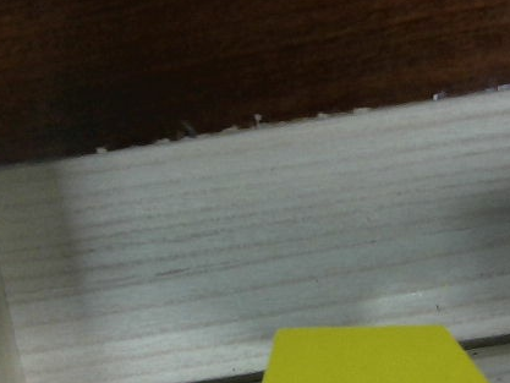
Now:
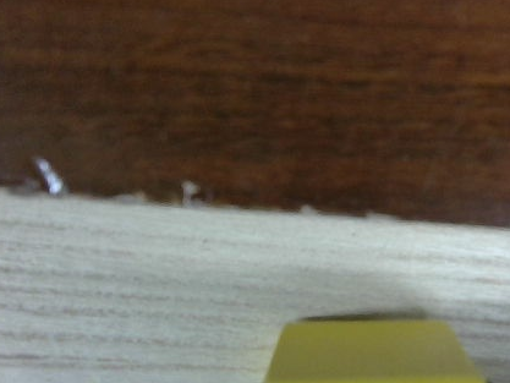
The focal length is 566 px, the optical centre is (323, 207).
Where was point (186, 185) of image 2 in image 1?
[256, 116]
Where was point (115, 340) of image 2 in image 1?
[229, 248]
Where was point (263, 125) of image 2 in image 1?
[287, 75]
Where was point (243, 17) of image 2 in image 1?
[264, 20]
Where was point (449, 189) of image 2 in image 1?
[395, 85]
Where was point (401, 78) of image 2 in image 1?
[356, 31]
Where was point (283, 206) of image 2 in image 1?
[308, 116]
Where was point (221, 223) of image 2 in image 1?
[280, 155]
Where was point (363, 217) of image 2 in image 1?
[353, 113]
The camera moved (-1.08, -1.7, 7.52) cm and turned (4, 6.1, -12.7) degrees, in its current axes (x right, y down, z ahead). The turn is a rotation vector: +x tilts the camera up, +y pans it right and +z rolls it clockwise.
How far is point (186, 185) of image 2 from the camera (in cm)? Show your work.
Same point in image 1: (256, 116)
Lens distortion: small
With the camera's turn undone = (256, 116) rotated by (-4, -6.1, 12.7) degrees = (213, 135)
Shift in y = 135 - 185 = -50 px
Pixels from centre = 135 - 207 = -72 px
Depth = (focal length * move down - pixels from centre * move ahead) / shift = (566 * (-1.7) - (-72) * 7.52) / (-50) = (-962.2 - (-541.44)) / (-50) = -420.76 / (-50) = 8.4 cm
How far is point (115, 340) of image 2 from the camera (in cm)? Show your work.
Same point in image 1: (229, 248)
Lens distortion: small
With the camera's turn undone = (229, 248) rotated by (-4, -6.1, 12.7) degrees = (154, 260)
Shift in y = 260 - 340 = -80 px
Pixels from centre = 260 - 207 = 53 px
Depth = (focal length * move down - pixels from centre * move ahead) / shift = (566 * (-1.7) - 53 * 7.52) / (-80) = (-962.2 - 398.56) / (-80) = -1360.76 / (-80) = 17.0 cm
